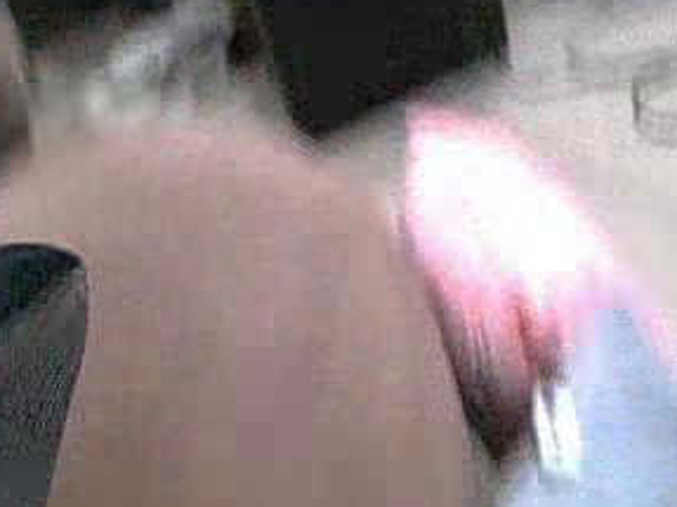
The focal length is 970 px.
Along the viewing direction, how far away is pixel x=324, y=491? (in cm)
36.5 cm.
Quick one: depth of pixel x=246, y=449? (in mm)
379 mm.
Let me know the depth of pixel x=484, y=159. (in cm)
61.3 cm.
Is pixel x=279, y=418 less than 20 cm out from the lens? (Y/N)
N.
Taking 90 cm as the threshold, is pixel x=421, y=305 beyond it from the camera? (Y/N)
N.
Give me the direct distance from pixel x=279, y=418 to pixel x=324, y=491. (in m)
0.041 m.
